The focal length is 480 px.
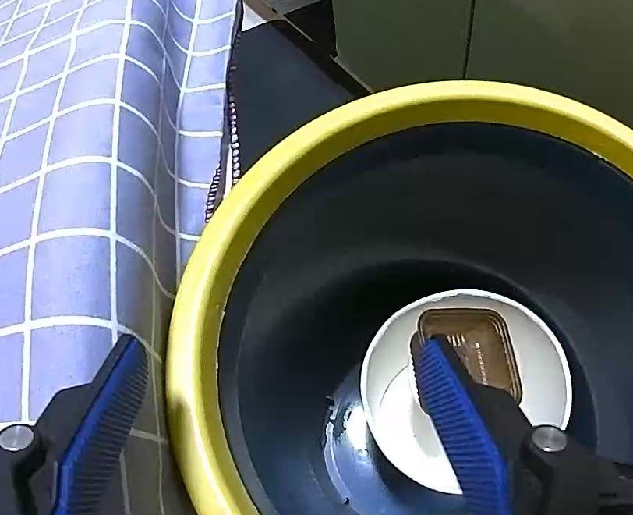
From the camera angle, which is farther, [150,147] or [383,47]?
[383,47]

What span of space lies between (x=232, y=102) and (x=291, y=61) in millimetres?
1072

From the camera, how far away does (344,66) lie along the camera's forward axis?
1079 millimetres

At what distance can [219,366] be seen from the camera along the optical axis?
0.543ft

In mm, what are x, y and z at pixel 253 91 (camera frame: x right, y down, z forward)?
(-157, -420, 1163)

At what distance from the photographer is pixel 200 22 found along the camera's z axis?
0.23 meters

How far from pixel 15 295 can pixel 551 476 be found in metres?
0.14

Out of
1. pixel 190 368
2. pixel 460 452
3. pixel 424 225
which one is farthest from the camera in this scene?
pixel 424 225

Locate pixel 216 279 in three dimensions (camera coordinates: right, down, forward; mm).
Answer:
(-35, 8, 168)

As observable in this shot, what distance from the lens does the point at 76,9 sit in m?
0.19

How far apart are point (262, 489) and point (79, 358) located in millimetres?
79

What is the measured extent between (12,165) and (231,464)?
128 mm

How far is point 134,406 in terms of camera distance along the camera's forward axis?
103 mm

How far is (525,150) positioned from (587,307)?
10.6cm

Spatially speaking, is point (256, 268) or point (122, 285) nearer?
point (122, 285)

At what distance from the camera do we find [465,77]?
70.2 cm

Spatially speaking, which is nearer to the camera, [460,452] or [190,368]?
[460,452]

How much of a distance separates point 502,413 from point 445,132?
155mm

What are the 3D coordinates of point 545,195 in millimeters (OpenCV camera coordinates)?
(116, -29, 223)

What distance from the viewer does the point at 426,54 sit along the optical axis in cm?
75.9

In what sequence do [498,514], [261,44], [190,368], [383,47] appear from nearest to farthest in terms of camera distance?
[498,514] → [190,368] → [383,47] → [261,44]

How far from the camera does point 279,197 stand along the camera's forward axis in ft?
0.63

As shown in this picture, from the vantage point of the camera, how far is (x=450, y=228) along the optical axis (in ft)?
0.84
